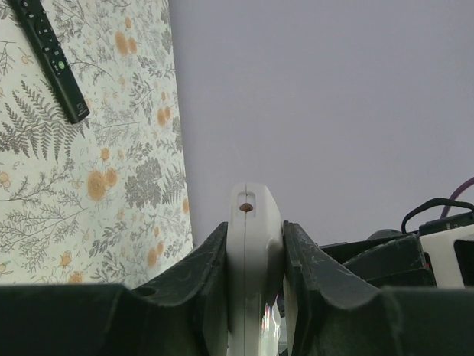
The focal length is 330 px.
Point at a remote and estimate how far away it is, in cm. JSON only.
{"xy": [66, 80], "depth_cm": 42.0}
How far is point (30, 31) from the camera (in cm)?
37.4
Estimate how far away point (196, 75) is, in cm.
84.5
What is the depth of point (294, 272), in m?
0.095
